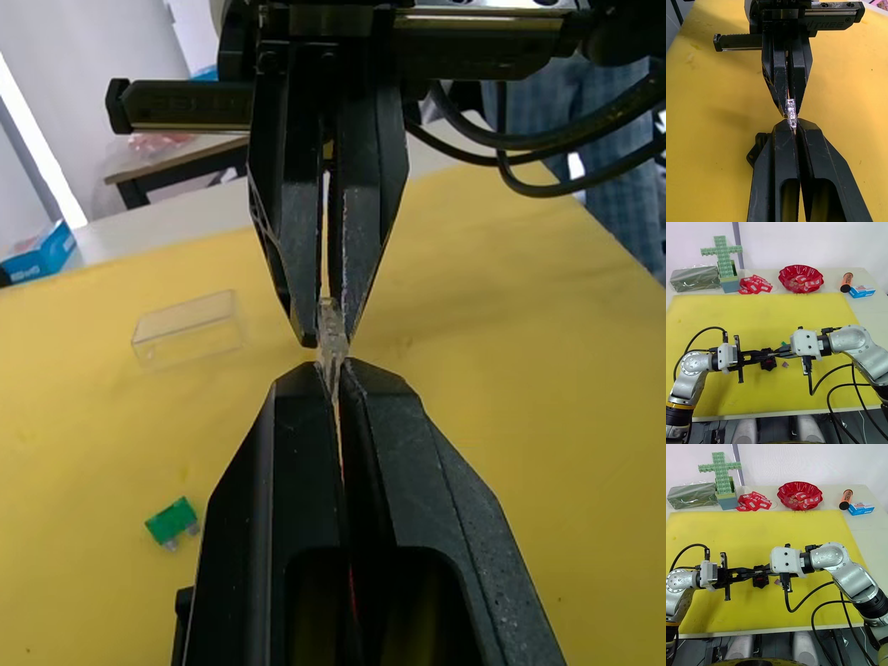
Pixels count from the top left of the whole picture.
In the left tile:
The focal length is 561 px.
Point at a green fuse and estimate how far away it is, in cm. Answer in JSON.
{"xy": [173, 525], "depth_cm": 21.9}
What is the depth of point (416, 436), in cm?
7.1
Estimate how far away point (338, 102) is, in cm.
12.6
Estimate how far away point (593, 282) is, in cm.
26.8
